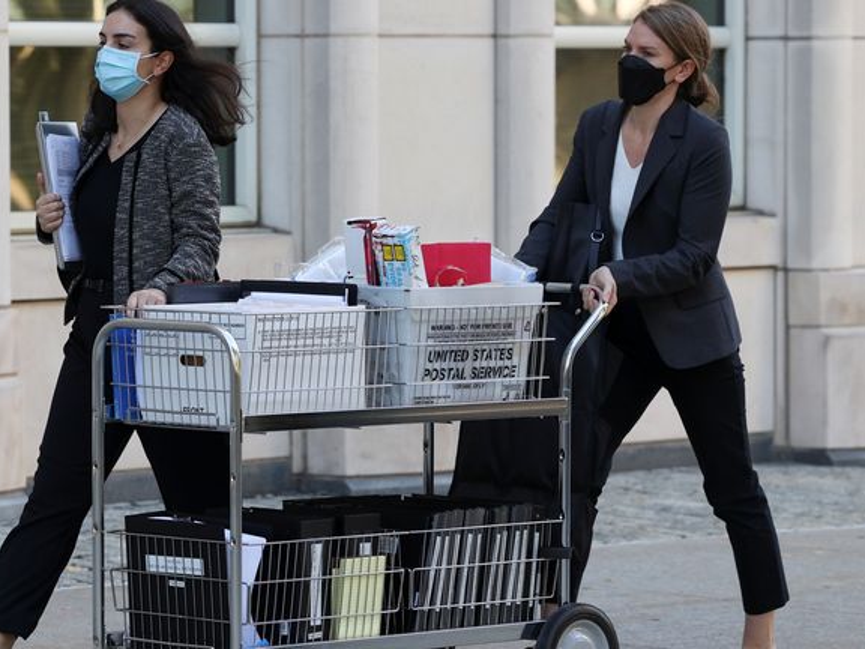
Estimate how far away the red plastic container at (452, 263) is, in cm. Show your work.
Endpoints: (423, 264), (491, 263)
True span ≈ 16.9 cm
Span in the image = √((491 - 423)² + (264 - 263)²) = 68 px
Focal length ≈ 4990 px
Depth = focal length × true span / span in the image = 4990 × 16.9 / 68 = 1240.2 cm
